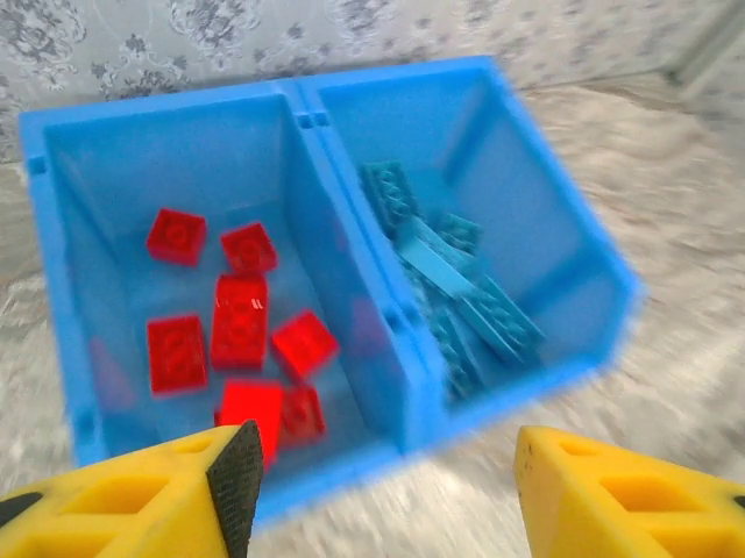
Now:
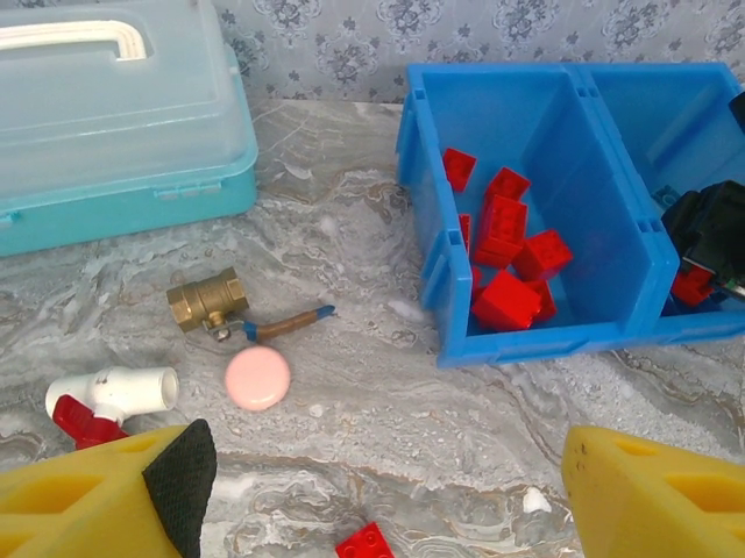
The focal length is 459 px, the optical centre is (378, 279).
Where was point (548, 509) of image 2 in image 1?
out of view
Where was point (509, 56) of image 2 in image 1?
[221, 66]
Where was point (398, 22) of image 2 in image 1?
[19, 46]
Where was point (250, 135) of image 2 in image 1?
out of view
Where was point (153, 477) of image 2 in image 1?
on the gripper
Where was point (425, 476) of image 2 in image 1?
out of view
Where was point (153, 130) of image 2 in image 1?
out of view
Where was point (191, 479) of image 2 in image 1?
on the gripper
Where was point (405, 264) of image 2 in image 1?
hidden
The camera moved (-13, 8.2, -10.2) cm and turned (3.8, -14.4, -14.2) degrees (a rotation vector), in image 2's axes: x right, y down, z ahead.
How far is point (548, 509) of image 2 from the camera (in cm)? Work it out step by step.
Match in image 1: out of view, so can't triangulate
Depth by eye ≈ 34.0 cm
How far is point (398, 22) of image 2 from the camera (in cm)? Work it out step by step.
Match in image 1: (19, 46)
Lens distortion: small
Without the rotation = (19, 46) rotated by (-3.8, 14.4, 14.2) degrees = (235, 54)
Shift in x = 235 - 398 = -163 px
Pixels from centre = 235 - 378 = -143 px
Depth = (focal length × move right - pixels from centre × move ahead) / shift = (459 × (-13) - (-143) × (-10.2)) / (-163) = (-5967 - 1458.6) / (-163) = -7425.6 / (-163) = 45.6 cm
